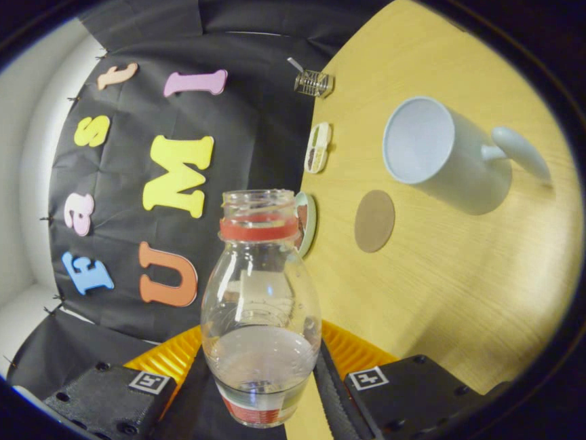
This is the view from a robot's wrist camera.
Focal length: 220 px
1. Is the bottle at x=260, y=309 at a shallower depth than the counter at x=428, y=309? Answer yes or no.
Yes.
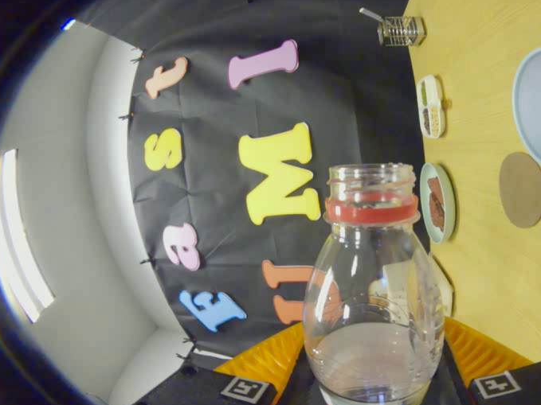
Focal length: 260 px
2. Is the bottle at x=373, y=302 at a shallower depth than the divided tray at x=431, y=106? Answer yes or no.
Yes.
